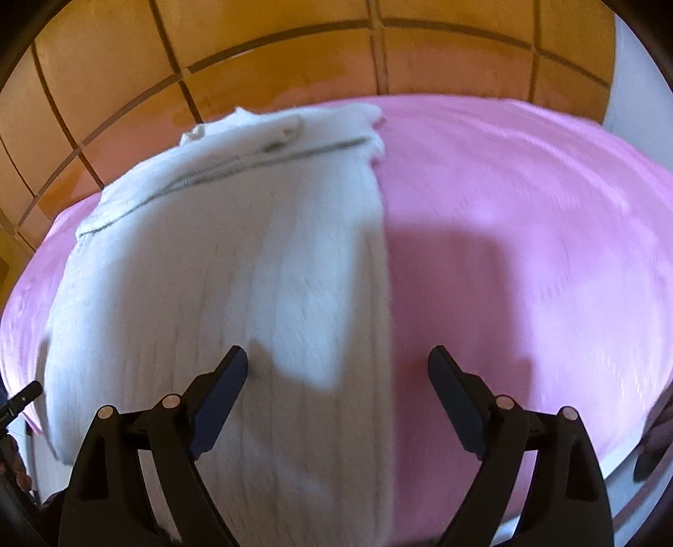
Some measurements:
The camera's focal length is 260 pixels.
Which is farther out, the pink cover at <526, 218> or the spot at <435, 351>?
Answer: pink cover at <526, 218>
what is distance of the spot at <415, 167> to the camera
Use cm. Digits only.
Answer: 20.8
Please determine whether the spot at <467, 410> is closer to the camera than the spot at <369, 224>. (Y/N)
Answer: Y
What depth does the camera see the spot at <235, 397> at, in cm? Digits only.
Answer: 9.7
